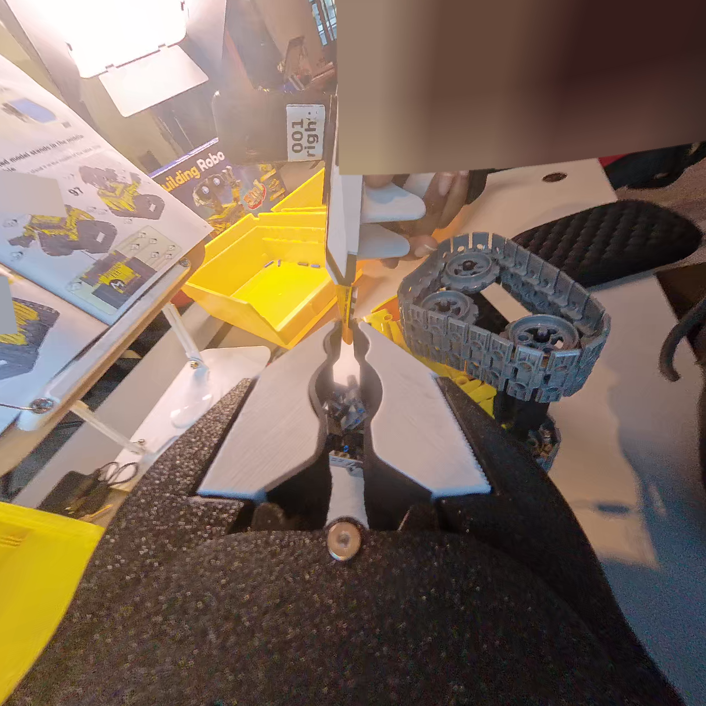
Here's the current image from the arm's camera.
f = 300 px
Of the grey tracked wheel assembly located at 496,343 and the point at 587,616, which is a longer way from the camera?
the grey tracked wheel assembly located at 496,343

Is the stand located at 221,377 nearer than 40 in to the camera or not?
yes

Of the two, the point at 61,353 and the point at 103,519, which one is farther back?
the point at 103,519

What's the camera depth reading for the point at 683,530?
7.3 in

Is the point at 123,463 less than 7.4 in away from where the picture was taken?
no

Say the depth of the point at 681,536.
7.3 in

